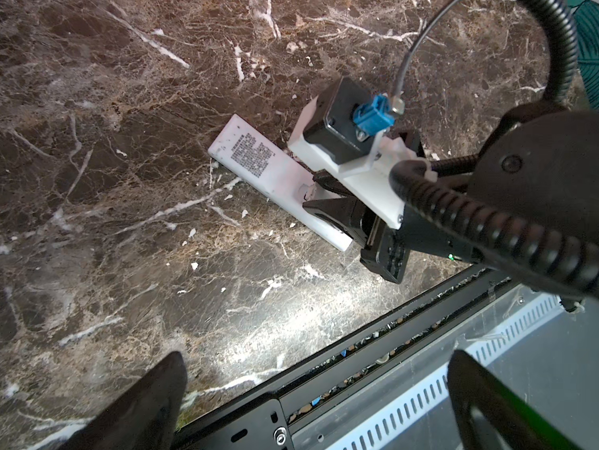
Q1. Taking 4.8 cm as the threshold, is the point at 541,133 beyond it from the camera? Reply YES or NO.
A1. YES

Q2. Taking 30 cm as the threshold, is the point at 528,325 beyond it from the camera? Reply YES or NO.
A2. YES

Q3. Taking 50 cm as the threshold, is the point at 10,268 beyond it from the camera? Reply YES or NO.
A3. NO

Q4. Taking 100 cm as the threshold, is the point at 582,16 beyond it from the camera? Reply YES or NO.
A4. NO

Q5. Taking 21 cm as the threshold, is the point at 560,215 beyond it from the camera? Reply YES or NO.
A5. NO

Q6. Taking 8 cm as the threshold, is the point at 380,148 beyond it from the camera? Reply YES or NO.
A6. YES

